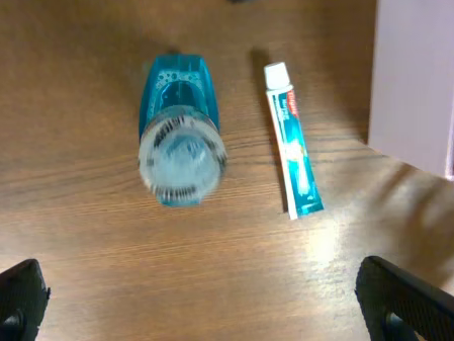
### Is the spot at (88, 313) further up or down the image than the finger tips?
Down

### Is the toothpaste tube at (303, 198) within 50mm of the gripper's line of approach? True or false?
False

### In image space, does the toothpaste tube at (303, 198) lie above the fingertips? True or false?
True

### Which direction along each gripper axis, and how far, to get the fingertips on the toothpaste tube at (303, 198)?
Right 92mm, then down 95mm, then forward 188mm

